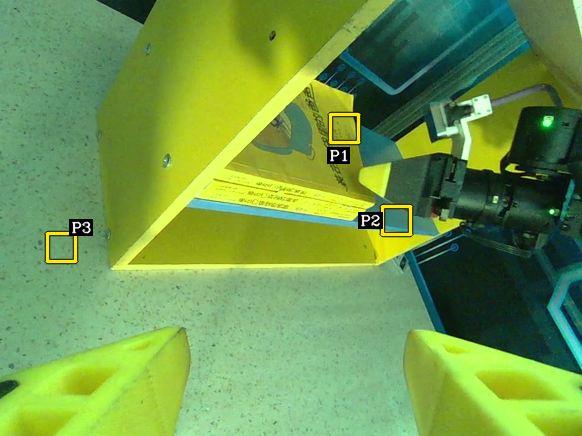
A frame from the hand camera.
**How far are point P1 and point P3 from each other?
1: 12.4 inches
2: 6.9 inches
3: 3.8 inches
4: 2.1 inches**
1

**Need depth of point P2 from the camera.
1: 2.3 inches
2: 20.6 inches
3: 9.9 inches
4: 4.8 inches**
2

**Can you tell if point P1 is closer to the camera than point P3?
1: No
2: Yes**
1

